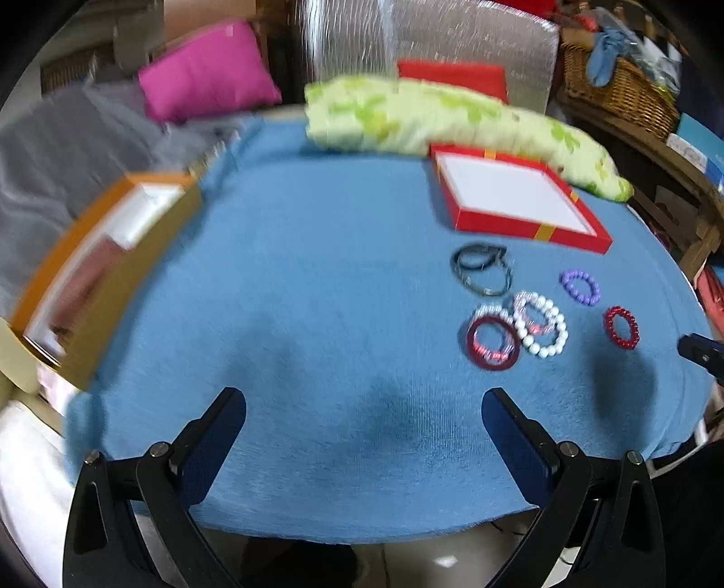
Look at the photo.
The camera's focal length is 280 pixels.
Q: Do you think the surface at [489, 478] or the surface at [159, 394] is closer to the camera?
A: The surface at [489, 478]
Q: Compute the depth of the surface at [456, 260] in camera coordinates. Measure in m.
A: About 0.28 meters
Q: I want the one farther from the camera, the surface at [540, 381] or the surface at [526, 101].
A: The surface at [526, 101]
Q: From the camera, how far is the surface at [154, 362] in m?
A: About 0.22 meters
Q: what is distance of the surface at [226, 423] to the camera
Measure in m.
A: About 0.09 meters
Q: dist the surface at [489, 478] to the surface at [154, 362] in m?
A: About 0.31 meters
Q: The surface at [540, 381] and the surface at [226, 423]: distance in m?
A: About 0.23 meters
